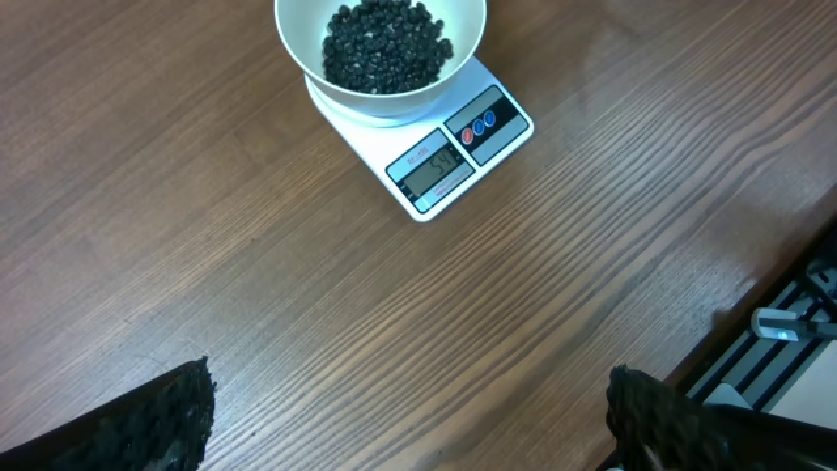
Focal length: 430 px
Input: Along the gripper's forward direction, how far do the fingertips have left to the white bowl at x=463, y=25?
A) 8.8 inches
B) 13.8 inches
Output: B) 13.8 inches
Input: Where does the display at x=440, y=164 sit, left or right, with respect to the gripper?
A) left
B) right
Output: B) right
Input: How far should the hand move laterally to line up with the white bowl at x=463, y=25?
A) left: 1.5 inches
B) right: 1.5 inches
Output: B) right: 1.5 inches
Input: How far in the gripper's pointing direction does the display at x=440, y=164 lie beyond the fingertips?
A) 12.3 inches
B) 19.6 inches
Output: A) 12.3 inches
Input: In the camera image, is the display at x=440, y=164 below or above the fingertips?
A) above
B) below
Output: A) above
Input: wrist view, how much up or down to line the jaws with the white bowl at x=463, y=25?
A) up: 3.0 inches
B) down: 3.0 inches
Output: A) up: 3.0 inches
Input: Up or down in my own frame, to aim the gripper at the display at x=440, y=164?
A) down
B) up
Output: A) down
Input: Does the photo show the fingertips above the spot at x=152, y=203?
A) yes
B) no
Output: B) no
